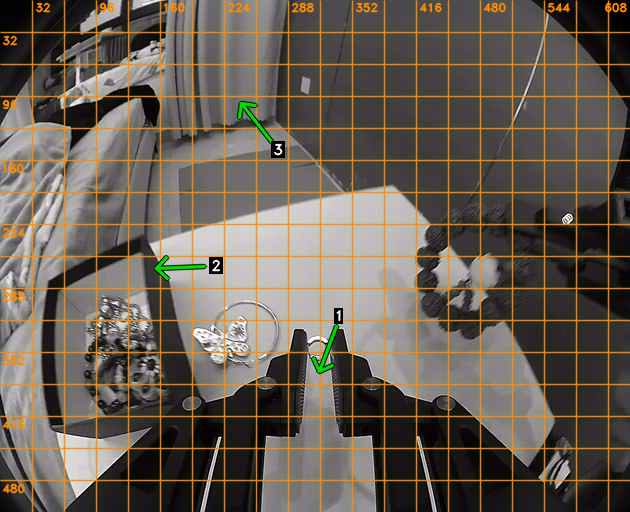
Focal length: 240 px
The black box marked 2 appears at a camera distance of 140 mm.
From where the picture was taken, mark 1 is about 152 mm away.
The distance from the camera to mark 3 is 1126 mm.
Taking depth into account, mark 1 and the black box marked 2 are 132 mm apart.
